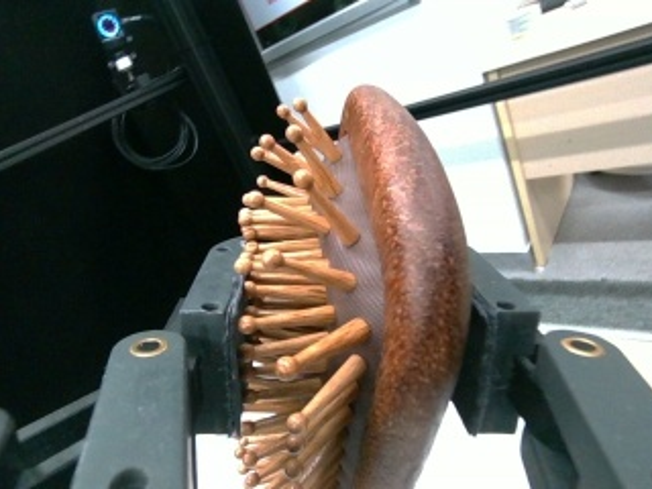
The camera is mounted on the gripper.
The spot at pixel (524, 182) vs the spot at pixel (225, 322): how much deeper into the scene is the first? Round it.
4 ft
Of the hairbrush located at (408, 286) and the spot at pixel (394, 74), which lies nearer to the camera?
the hairbrush located at (408, 286)
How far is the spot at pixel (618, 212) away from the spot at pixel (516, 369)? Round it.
6 ft
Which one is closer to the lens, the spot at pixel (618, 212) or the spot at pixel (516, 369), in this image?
the spot at pixel (516, 369)
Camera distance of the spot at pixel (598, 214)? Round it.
5 ft
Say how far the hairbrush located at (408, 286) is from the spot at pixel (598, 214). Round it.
6 ft
